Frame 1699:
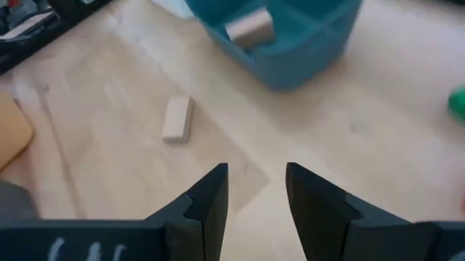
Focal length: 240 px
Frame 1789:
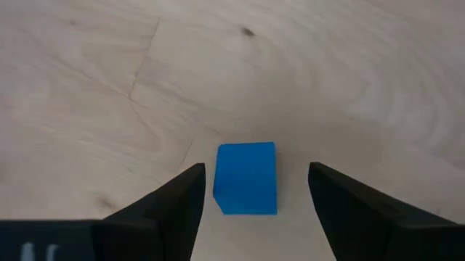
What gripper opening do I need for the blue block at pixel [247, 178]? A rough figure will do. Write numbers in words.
One inch.
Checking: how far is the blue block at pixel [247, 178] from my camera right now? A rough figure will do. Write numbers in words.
Four inches.
